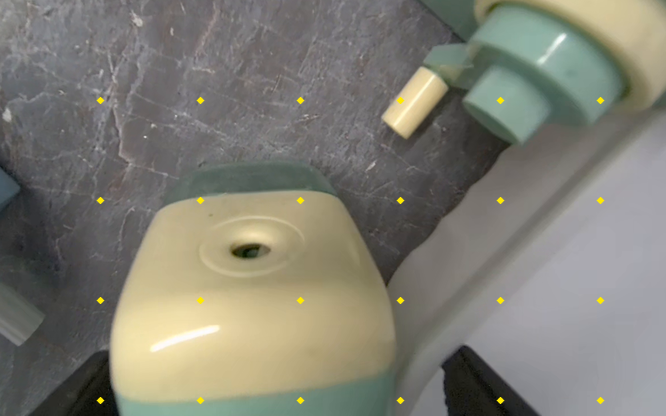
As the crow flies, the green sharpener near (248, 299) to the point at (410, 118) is 7.9 cm.
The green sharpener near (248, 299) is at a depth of 7.4 cm.
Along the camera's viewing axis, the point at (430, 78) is 12.3 cm out.
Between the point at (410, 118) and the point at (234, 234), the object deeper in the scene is the point at (410, 118).
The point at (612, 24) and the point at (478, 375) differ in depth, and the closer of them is the point at (612, 24).
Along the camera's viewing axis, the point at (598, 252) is 18.3 cm out.
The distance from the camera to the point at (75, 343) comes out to 14.9 cm.
